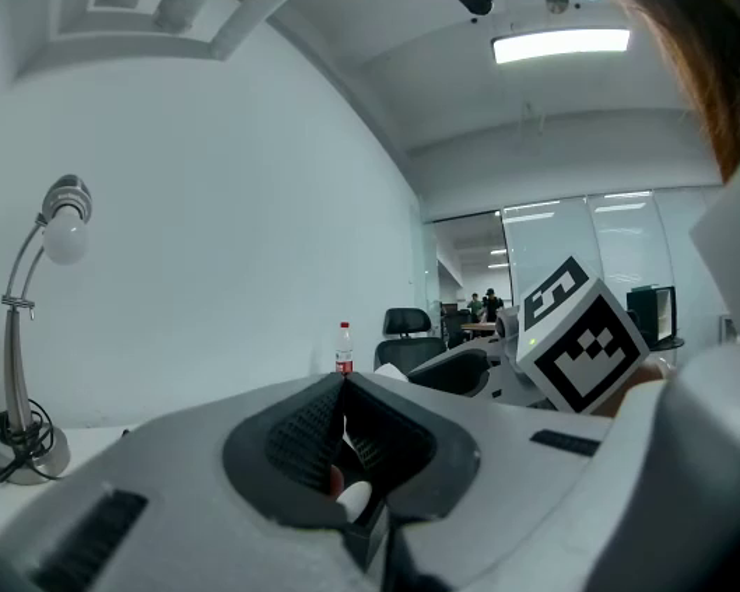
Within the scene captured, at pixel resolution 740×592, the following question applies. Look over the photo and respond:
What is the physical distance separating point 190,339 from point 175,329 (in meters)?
0.045

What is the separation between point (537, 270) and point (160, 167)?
3.141 meters

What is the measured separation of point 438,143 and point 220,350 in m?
3.482

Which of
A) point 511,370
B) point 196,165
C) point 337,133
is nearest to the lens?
point 511,370

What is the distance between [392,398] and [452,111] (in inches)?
123.97

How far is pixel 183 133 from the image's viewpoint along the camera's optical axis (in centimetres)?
32.9

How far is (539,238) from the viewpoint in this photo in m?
2.184

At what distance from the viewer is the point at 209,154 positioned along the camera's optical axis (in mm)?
404

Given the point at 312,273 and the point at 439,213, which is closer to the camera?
the point at 312,273

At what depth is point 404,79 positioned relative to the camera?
5.117 ft

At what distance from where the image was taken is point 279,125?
2.013 ft

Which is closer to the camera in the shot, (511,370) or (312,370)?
(511,370)

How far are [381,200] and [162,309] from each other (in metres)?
1.413

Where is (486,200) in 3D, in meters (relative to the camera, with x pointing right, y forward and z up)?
(1.525, 2.420, 1.177)

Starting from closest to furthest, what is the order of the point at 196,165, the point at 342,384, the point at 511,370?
the point at 342,384 → the point at 511,370 → the point at 196,165

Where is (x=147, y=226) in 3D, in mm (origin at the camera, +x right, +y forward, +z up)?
(-487, 300, 142)

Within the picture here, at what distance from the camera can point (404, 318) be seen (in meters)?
1.470

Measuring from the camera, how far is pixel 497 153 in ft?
7.484

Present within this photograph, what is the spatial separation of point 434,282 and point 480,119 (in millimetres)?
2230

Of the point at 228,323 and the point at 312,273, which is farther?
the point at 312,273

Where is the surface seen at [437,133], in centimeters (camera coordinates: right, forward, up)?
(99.5, 239.0, 219.5)

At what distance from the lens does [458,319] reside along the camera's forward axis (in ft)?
13.782

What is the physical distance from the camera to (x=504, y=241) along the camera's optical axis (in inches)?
93.64
